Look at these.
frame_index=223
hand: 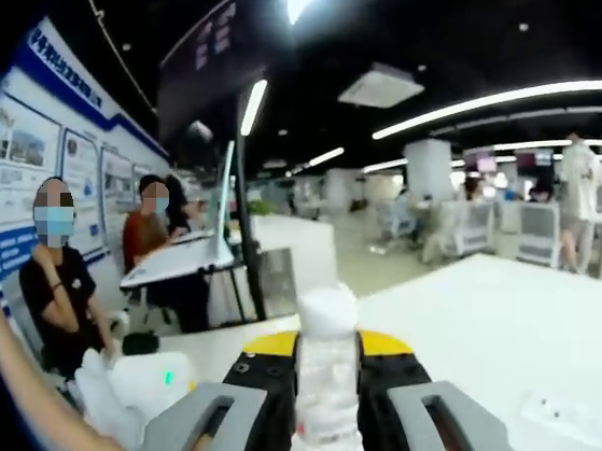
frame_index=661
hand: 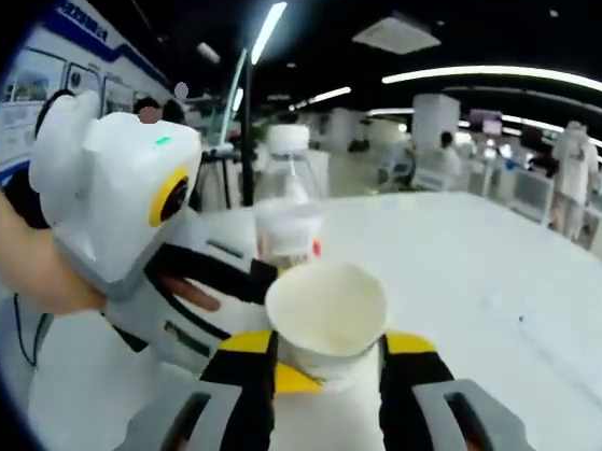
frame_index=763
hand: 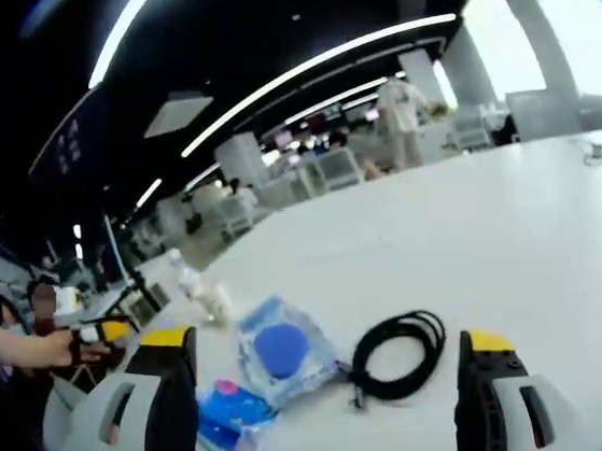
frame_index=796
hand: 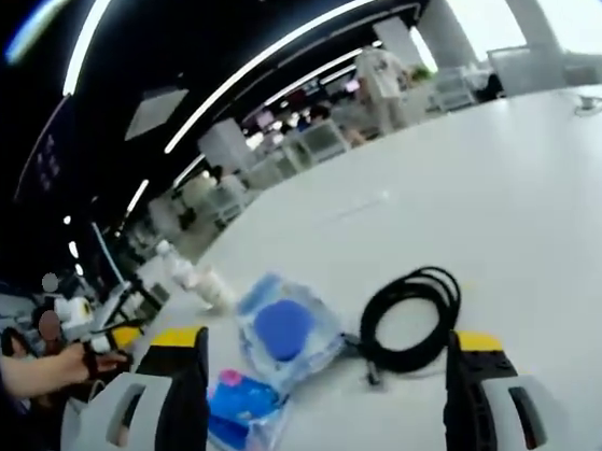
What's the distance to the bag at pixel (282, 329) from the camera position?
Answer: about 0.27 m
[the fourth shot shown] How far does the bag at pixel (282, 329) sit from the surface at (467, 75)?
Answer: about 3.20 m
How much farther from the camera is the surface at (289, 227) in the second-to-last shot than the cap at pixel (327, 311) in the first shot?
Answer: 0.76 m
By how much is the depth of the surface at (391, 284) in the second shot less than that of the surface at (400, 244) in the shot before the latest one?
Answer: 0.16 m
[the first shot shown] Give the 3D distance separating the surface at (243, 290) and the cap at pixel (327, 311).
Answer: about 1.59 m
